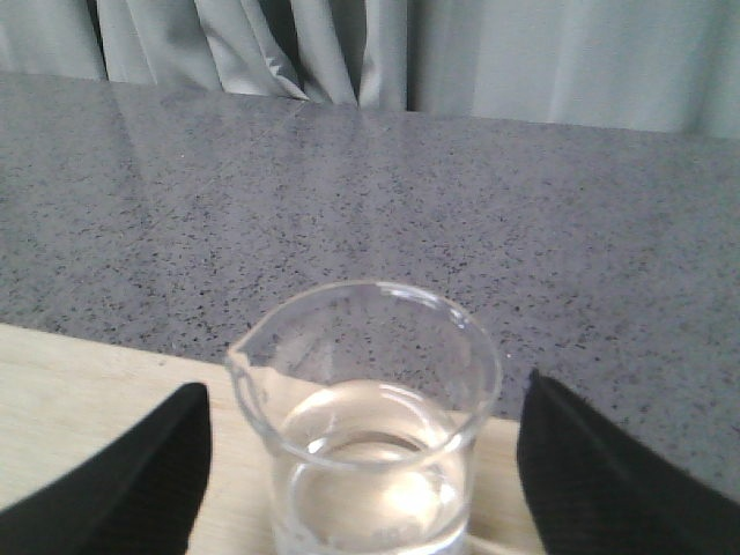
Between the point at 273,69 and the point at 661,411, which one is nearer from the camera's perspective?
the point at 661,411

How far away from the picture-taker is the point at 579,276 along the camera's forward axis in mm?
264

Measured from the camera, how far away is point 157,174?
1.184ft

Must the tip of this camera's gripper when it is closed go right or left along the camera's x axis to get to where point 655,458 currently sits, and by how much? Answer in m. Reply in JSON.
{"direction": "right", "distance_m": 0.040}

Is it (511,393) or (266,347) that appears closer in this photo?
(266,347)

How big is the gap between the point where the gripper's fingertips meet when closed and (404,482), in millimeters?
13

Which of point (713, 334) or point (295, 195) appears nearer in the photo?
point (713, 334)

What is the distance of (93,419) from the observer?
17.1 cm

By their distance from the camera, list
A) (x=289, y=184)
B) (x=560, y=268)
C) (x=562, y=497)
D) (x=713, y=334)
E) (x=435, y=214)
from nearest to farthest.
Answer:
(x=562, y=497) → (x=713, y=334) → (x=560, y=268) → (x=435, y=214) → (x=289, y=184)

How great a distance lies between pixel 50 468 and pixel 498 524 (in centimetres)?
12.1

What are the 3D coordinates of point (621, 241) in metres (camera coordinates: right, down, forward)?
(0.126, -0.012, 0.291)

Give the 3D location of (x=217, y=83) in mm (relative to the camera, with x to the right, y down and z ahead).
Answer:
(-140, -162, 509)

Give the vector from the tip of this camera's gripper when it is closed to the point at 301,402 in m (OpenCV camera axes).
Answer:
(-0.020, 0.005, 0.035)

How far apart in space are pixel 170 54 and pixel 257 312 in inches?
13.61

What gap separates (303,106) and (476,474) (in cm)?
37.9

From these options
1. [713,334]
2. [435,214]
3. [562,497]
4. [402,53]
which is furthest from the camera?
[402,53]

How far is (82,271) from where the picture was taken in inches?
10.60

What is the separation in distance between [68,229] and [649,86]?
15.29 inches

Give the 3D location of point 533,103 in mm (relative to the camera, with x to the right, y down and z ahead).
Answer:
(125, -127, 447)

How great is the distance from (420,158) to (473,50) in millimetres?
133

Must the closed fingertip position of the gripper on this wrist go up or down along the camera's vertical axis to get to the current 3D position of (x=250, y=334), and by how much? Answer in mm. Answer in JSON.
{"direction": "up", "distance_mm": 18}

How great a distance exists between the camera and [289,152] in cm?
39.1

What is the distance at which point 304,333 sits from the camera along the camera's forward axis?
11.9 cm

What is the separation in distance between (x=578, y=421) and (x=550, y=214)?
0.24m

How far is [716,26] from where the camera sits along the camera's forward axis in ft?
1.26

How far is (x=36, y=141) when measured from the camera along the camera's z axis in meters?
0.41

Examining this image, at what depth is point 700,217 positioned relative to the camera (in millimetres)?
310
